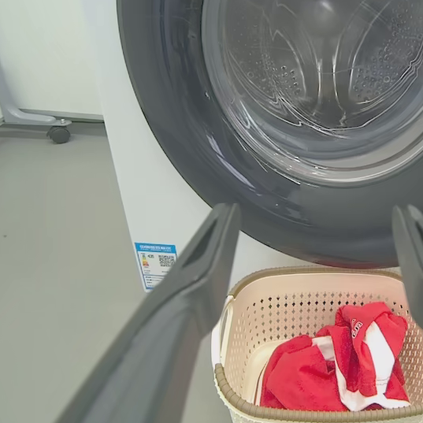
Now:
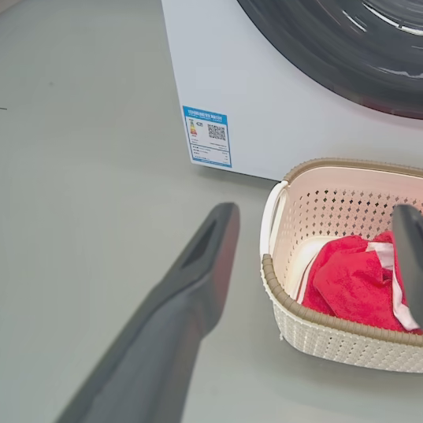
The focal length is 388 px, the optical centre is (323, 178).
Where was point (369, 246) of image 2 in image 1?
[313, 341]
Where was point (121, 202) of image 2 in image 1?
[79, 341]
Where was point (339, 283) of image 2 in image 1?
[289, 381]
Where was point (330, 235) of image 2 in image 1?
[280, 339]
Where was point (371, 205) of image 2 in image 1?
[312, 304]
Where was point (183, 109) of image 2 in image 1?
[135, 245]
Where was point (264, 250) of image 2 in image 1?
[216, 361]
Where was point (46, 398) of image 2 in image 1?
out of view
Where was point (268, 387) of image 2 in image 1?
out of view
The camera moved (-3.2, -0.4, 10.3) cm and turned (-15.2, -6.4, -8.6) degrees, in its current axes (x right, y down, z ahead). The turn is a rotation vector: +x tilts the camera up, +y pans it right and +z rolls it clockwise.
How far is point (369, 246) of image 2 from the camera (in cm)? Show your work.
In image 1: (313, 341)
Lens distortion: small
With the camera's turn undone = (313, 341) rotated by (15.2, 6.4, 8.6) degrees = (340, 230)
Shift in x = 340 - 369 = -29 px
Pixels from centre = 340 - 323 = 17 px
Depth = (focal length * move right - pixels from centre * move ahead) / shift = (388 * (-3.2) - 17 * 10.3) / (-29) = (-1241.6 - 175.1) / (-29) = -1416.7 / (-29) = 48.9 cm
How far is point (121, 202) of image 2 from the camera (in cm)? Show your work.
In image 1: (79, 341)
Lens distortion: too large to triangulate
Depth: about 60.3 cm
